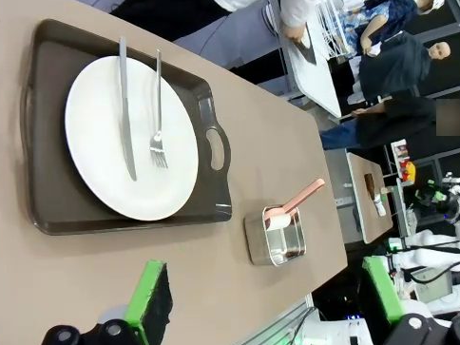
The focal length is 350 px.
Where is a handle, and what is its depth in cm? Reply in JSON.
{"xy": [319, 182], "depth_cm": 72.7}
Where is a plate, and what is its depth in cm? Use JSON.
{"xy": [159, 192], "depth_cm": 50.5}
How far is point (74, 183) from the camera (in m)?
0.396
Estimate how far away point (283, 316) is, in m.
1.036
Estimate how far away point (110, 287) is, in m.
0.403
